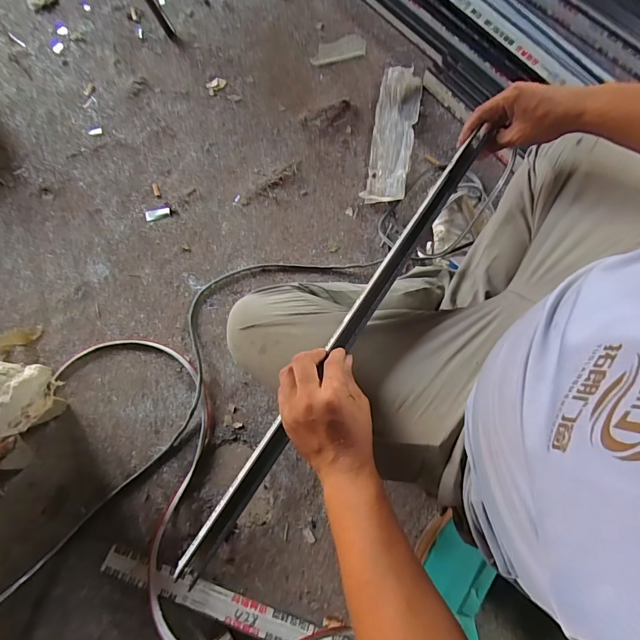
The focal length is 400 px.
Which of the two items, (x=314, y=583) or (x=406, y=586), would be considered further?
(x=314, y=583)

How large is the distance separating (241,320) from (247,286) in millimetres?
295

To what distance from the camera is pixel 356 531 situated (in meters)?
0.348

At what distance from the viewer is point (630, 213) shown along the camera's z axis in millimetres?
517

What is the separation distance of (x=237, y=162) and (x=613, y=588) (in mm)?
972

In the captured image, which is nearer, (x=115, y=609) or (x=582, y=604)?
(x=582, y=604)

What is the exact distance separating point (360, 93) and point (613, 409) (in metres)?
1.006

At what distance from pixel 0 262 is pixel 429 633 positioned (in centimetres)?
103.0

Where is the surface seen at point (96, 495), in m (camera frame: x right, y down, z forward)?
(-0.407, 0.322, 0.717)

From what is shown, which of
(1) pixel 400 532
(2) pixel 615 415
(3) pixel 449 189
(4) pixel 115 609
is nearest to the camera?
(2) pixel 615 415

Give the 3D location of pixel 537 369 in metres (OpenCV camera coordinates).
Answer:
(0.157, 0.036, 0.287)

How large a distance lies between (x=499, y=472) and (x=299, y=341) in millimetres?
285

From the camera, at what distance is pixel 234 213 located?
898mm

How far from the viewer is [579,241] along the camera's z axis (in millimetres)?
514

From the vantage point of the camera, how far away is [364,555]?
0.334m

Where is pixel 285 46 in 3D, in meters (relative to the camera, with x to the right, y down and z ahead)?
(-0.091, -0.708, 1.062)

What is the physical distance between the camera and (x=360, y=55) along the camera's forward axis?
1.029 metres

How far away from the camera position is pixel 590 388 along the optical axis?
0.218 meters

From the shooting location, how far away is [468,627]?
59.7cm

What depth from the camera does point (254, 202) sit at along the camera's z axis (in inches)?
35.62

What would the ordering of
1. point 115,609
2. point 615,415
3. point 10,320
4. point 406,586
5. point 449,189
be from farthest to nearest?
point 10,320 → point 115,609 → point 449,189 → point 406,586 → point 615,415

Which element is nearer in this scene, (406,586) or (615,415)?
(615,415)

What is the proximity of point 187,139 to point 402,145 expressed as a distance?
50.7cm
